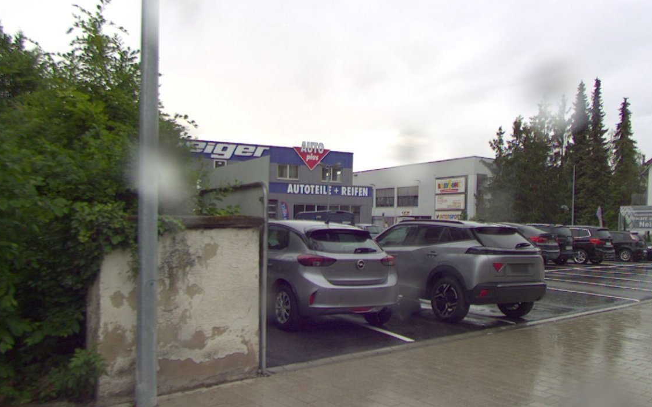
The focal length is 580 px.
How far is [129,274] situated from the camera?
14.6 ft

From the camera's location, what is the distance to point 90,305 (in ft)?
14.6

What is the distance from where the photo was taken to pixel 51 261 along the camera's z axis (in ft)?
15.9

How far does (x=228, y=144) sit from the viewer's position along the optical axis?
5460cm

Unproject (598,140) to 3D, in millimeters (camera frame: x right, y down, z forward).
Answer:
(25169, -5531, 54288)

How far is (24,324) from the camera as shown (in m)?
4.62

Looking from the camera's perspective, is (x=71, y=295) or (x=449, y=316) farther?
(x=449, y=316)

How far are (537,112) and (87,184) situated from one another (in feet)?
204

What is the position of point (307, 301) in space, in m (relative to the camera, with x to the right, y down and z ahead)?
(-0.24, 1.21, 7.27)

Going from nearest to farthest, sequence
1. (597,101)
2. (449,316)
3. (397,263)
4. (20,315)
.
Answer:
1. (20,315)
2. (397,263)
3. (449,316)
4. (597,101)

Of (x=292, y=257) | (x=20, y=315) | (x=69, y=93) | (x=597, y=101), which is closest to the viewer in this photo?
(x=20, y=315)

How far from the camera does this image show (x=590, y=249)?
962 inches

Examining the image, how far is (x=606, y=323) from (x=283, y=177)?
49.3 meters

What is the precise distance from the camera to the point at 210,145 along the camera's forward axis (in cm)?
5378

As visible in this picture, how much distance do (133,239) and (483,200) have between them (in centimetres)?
6585

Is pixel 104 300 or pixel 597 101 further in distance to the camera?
pixel 597 101

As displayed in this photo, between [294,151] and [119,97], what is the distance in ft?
168

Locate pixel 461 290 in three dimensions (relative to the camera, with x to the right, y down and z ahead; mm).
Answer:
(2035, 1260, 8661)

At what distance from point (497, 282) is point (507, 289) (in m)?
0.19

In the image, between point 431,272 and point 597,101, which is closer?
point 431,272

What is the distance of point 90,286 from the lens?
175 inches

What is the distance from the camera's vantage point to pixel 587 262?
79.3 ft

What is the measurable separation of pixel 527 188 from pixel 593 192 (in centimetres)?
607
